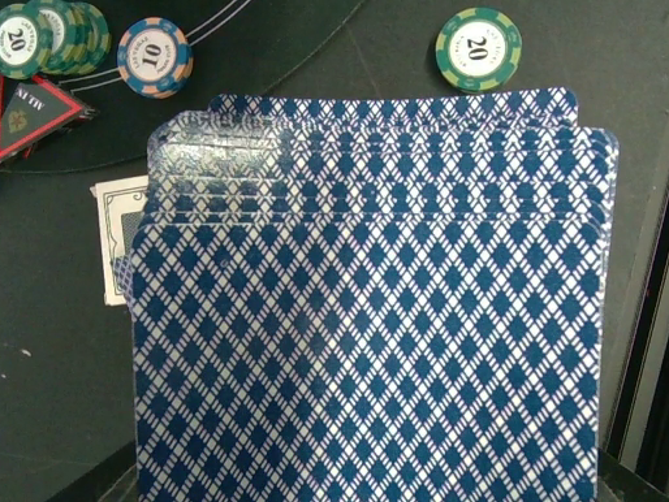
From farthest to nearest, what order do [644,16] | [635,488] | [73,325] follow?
[73,325]
[644,16]
[635,488]

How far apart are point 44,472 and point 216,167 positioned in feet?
1.000

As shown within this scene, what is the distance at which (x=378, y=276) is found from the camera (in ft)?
0.230

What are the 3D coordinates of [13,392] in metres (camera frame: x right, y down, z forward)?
(-0.187, 0.082, 0.302)

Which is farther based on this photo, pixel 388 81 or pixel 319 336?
pixel 388 81

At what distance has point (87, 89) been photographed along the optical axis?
0.292m

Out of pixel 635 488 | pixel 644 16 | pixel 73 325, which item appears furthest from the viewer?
pixel 73 325

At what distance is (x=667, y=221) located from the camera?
0.240 meters

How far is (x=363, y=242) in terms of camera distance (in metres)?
0.070

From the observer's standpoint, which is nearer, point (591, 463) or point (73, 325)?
point (591, 463)

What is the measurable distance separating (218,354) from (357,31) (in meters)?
0.232

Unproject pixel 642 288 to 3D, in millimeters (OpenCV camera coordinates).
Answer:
(151, 18, 243)

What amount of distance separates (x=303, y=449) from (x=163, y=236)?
0.117ft

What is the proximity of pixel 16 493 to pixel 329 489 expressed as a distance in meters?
0.319

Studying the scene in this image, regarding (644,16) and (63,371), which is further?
(63,371)

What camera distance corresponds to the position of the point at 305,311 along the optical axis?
0.071 meters

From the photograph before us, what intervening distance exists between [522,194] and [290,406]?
0.043 metres

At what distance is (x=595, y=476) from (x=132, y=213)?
249 millimetres

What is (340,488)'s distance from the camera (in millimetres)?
66

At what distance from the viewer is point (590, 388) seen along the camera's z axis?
0.221 feet

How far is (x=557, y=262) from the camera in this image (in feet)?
0.217

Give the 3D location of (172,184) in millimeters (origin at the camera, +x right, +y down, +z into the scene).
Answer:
(-23, -9, 73)

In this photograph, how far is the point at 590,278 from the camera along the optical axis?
66 mm
